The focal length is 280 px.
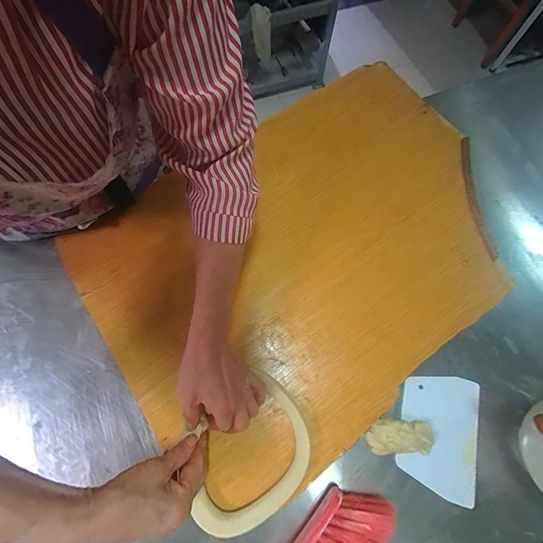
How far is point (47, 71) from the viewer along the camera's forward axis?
18.4 centimetres

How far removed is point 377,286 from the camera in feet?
1.480

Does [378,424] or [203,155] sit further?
[378,424]

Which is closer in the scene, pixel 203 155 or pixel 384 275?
pixel 203 155

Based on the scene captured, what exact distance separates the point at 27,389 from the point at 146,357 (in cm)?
16.6

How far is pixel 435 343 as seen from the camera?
0.421 meters

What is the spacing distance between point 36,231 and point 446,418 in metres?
0.638

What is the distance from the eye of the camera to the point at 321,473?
35.9cm

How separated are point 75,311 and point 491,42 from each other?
2604 mm

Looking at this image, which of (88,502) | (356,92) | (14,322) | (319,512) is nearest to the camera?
(88,502)

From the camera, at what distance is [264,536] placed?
0.337m

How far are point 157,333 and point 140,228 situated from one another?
0.183 m

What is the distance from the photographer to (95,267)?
1.430ft

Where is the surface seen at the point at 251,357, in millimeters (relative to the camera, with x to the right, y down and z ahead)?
(-29, 124, 400)

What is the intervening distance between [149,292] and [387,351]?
37.5cm

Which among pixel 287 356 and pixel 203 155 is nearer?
pixel 203 155

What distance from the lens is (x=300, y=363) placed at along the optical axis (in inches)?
15.87

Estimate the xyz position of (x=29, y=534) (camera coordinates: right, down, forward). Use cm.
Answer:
(-18.7, 20.4, 21.4)

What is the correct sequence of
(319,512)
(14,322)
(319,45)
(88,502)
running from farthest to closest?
1. (319,45)
2. (14,322)
3. (319,512)
4. (88,502)

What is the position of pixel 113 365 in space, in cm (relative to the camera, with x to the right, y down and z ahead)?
(-22.5, 13.3, 39.3)

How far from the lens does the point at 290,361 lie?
1.322 ft

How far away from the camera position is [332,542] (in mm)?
307

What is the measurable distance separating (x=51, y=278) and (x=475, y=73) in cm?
276.6
